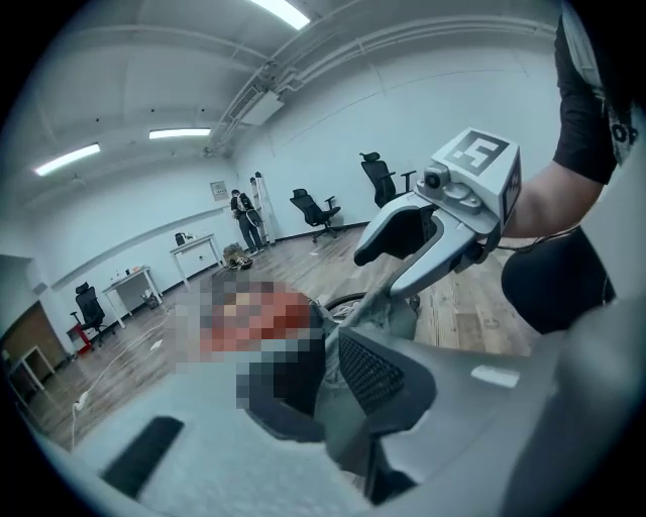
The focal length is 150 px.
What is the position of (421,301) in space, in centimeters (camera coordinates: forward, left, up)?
(72.5, -49.5, -24.7)

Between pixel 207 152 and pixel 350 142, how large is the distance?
399.9cm

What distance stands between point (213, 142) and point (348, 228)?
4412 millimetres

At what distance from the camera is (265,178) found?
355.9 centimetres

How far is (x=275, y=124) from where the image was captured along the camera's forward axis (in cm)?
278.8

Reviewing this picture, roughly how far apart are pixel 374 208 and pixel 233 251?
3660 millimetres

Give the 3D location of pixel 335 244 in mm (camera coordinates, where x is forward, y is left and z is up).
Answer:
(2240, -105, 154)

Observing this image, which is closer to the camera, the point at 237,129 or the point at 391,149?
the point at 391,149

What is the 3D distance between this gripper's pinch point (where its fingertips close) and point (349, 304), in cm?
79.8

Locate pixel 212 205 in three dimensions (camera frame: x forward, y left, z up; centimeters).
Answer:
(365.5, 332.6, 143.1)

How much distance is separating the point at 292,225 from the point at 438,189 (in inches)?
151.54

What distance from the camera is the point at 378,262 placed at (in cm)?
132.6

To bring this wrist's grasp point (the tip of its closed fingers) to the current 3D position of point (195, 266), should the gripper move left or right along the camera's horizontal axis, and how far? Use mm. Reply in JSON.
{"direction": "left", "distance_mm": 3583}

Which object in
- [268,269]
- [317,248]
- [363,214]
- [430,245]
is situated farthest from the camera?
[363,214]

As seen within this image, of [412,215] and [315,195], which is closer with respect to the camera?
[412,215]

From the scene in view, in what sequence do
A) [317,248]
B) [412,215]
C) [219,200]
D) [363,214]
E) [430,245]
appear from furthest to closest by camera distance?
[219,200]
[363,214]
[317,248]
[412,215]
[430,245]

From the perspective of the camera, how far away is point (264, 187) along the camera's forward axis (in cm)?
369.3

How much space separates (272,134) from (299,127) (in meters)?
0.837

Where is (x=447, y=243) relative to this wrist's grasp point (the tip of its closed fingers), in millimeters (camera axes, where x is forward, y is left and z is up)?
(7, -99, 64)

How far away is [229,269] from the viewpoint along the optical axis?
213.2 cm

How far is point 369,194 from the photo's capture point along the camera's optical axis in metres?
2.560

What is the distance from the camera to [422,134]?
5.680 ft

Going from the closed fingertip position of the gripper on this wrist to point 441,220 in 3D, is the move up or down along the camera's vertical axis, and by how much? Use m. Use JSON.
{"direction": "up", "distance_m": 0.088}

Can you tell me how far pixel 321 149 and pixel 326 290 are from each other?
2734 millimetres

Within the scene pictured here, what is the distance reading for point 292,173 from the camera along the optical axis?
3129 mm

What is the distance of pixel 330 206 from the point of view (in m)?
2.995

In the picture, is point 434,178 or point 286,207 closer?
point 434,178
